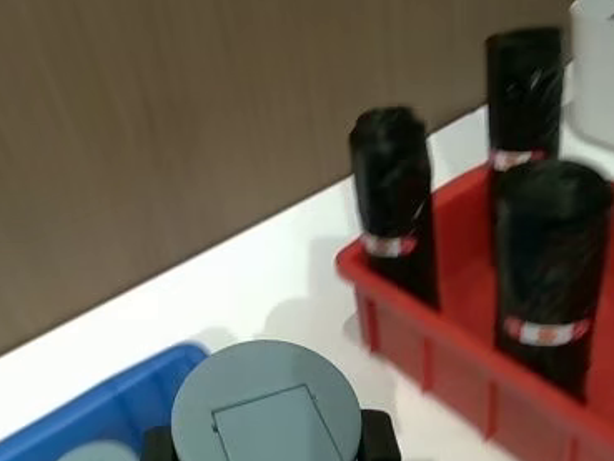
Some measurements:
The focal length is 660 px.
> Which is farther from the spot the photo was taken from, the held jar at (263, 460) or point (178, 197)? Reply in plain English.
In terms of distance to the camera, between the held jar at (263, 460) and point (178, 197) the larger belongs to point (178, 197).
> camera to point (185, 47) longer than camera to point (300, 182)?
Nope.
> is point (443, 135) more distant from the lens than point (25, 125)
Yep.
> Point (576, 120) is how far from the camera? Reply in plain English.
Point (576, 120) sits 24.0 inches from the camera.
> Point (295, 84) closer than 30 inches to the lens?
Yep.
